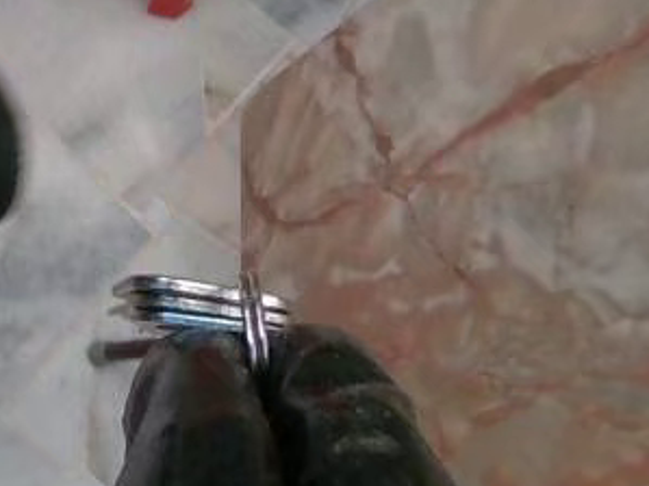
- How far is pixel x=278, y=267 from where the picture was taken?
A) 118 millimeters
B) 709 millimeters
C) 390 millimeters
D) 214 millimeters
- B
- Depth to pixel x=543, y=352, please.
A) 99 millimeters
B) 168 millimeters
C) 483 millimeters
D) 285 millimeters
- C
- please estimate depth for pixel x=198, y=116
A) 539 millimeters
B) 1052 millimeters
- B
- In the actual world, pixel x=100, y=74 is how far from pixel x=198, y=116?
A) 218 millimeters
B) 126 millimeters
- B
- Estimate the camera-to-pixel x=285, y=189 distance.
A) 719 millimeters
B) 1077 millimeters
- A
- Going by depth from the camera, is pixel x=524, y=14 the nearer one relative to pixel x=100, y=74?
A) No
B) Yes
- B
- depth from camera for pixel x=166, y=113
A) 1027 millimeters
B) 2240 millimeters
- A
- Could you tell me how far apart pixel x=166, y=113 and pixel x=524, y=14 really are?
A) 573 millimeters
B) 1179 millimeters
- A
